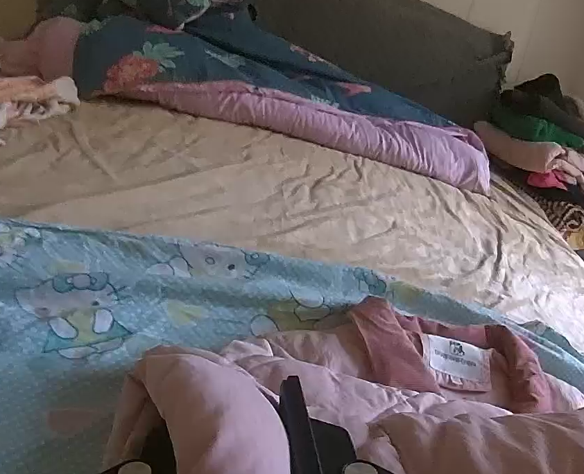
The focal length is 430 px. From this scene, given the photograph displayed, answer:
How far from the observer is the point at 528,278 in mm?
731

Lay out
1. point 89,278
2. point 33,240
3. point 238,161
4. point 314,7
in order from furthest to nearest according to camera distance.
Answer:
point 314,7 → point 238,161 → point 33,240 → point 89,278

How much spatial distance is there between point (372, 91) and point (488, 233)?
559 mm

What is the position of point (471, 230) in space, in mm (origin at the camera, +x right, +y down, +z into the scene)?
(384, -22, 860)

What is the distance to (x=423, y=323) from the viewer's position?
16.76 inches

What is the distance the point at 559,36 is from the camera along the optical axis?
1.870 m

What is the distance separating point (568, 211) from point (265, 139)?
122.2cm

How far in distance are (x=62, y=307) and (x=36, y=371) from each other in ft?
0.239

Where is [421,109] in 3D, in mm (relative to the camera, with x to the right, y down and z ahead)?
(403, -400, 1244)

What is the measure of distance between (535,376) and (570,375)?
0.139 metres

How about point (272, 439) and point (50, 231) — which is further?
point (50, 231)

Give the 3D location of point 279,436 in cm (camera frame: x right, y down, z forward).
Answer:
(-0.2, 4.1, 8.1)

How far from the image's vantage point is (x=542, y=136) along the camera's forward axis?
148.3 cm

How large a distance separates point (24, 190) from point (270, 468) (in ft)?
1.886

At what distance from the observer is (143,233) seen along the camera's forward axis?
478 mm

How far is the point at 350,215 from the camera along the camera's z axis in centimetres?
71.4

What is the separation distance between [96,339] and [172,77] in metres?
0.845

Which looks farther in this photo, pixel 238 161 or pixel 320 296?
pixel 238 161

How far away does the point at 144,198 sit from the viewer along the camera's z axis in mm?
560

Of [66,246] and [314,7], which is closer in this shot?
[66,246]

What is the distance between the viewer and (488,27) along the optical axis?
1.860m

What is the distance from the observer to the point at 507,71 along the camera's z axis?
1.924 m

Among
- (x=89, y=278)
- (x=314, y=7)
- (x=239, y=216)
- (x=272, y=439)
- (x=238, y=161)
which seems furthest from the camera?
(x=314, y=7)
